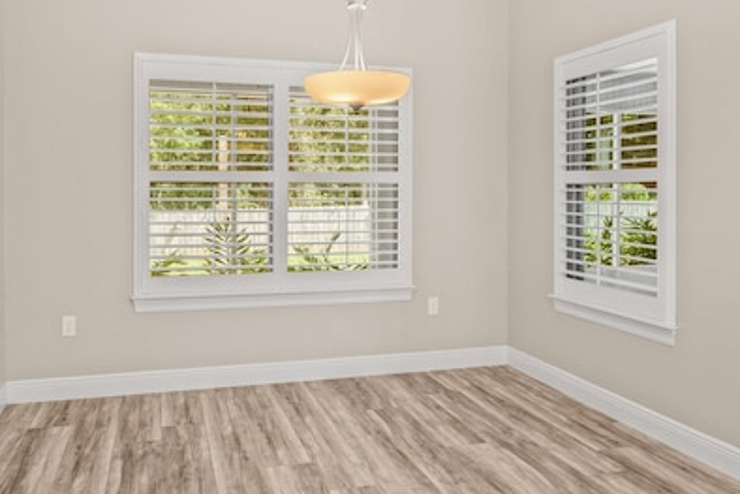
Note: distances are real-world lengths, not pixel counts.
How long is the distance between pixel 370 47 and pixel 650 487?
2842mm

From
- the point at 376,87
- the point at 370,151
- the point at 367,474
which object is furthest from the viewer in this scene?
the point at 370,151

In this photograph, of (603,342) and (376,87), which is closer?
(376,87)

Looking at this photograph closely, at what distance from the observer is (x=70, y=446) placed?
2.89 metres

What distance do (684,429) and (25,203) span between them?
3594mm

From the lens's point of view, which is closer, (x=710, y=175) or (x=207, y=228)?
(x=710, y=175)

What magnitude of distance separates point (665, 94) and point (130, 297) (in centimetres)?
306

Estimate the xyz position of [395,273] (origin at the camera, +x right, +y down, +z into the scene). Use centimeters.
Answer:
(16, 16, 407)

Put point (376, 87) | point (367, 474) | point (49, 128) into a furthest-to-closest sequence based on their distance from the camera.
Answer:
point (49, 128) > point (367, 474) > point (376, 87)

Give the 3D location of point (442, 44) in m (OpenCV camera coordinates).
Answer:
(0.49, -1.39, 4.09)

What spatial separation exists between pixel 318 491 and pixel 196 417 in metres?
1.02

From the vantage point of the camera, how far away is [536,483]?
8.86 feet

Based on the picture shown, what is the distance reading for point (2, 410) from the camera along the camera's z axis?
3281 mm

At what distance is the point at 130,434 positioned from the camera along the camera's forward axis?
3.03 metres

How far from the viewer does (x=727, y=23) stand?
106 inches

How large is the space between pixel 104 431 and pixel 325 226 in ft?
5.62

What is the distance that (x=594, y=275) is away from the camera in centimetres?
355

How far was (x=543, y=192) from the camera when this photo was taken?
3984 mm

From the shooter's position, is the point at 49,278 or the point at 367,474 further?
the point at 49,278

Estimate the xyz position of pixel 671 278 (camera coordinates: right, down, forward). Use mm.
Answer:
(1421, 139, 3047)

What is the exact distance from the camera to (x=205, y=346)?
12.2 feet

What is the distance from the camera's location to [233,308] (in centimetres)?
374

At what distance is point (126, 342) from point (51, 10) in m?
1.99
